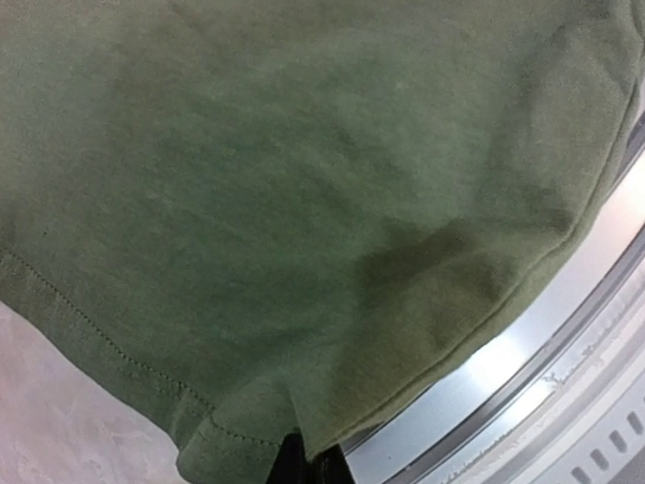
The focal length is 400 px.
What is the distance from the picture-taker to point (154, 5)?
0.12 meters

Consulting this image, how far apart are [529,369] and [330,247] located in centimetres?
8.5

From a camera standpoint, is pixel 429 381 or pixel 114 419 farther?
pixel 114 419

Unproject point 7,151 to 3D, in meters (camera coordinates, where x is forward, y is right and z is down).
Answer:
(0.127, -0.128, -0.037)

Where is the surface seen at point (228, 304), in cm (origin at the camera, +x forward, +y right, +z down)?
(12.9, -3.1, 2.0)

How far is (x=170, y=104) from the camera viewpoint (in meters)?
0.12

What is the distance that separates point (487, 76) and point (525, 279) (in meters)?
0.07

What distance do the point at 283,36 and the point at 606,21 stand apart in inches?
4.57

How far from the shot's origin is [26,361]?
0.453 ft

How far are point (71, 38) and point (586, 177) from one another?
19.0 cm

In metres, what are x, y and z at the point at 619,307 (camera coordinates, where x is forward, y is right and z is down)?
(0.124, 0.113, 0.025)

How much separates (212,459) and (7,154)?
14.5 centimetres

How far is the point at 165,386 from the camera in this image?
0.13 meters

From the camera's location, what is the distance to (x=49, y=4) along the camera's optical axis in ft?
0.40

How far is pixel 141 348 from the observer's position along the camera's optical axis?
0.13 metres

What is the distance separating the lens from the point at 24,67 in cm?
12.4

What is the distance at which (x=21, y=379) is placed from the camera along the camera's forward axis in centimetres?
13.9

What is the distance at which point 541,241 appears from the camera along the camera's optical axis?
11.1 centimetres

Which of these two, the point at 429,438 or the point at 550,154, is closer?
the point at 550,154

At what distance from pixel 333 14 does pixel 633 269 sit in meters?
0.14
